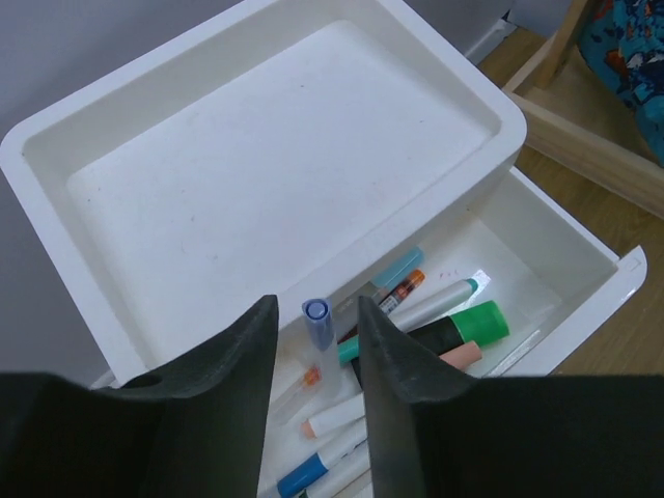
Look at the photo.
Query: Figure out whether the spot at (374, 80) or the blue-capped marker at (310, 472) is nearer the camera.
Result: blue-capped marker at (310, 472)
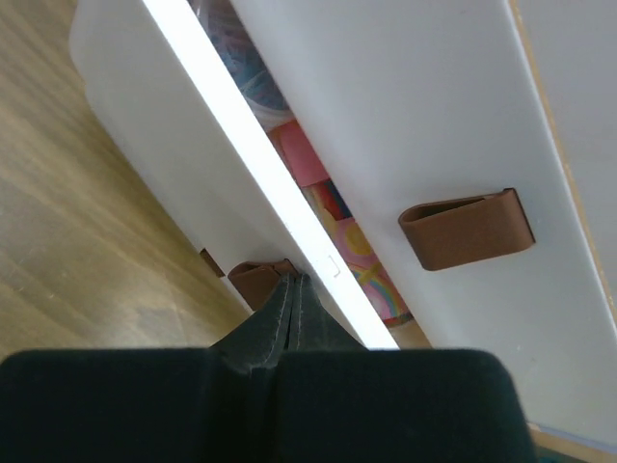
Query: Figure out whether the spot at (573, 261) or the drawer at (174, 164) is nearer the camera.
Result: spot at (573, 261)
